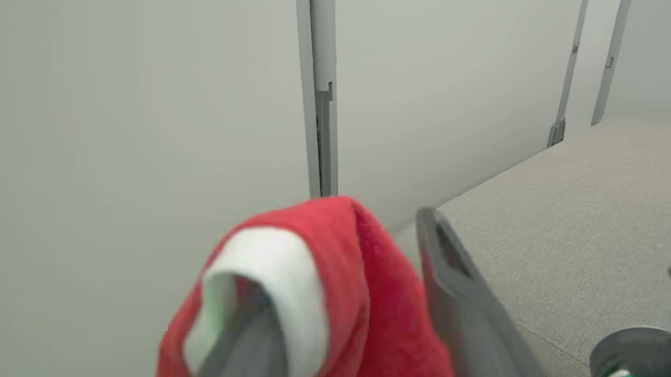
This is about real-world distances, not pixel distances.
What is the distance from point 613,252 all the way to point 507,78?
2.550 ft

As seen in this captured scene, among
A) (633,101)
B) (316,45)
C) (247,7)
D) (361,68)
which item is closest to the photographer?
(247,7)

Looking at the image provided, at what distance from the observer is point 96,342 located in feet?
2.014

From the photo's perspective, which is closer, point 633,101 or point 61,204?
point 61,204

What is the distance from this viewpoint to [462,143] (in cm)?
108.9

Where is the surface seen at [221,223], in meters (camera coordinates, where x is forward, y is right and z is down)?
(0.687, -0.182, 0.057)

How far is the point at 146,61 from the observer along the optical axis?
0.538 meters

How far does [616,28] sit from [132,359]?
1532 millimetres

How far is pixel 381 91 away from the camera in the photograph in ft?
2.710

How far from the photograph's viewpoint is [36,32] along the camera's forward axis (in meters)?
0.459

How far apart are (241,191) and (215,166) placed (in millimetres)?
66

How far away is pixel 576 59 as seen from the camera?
1.329m

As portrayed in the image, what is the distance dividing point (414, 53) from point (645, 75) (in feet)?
2.845

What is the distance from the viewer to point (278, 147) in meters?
0.715

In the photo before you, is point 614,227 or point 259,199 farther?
point 259,199

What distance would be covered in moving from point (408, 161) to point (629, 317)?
0.628 meters

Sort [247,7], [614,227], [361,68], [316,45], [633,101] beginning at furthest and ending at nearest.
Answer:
[633,101]
[361,68]
[316,45]
[247,7]
[614,227]

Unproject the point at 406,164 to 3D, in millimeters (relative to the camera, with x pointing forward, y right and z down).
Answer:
(965, 170, -57)

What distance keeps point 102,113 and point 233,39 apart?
199 mm

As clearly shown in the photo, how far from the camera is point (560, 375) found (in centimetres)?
37.1

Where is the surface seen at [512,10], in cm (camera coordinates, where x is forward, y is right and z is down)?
(102.6, 46.6, -47.1)

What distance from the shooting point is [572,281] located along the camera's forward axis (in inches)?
17.13
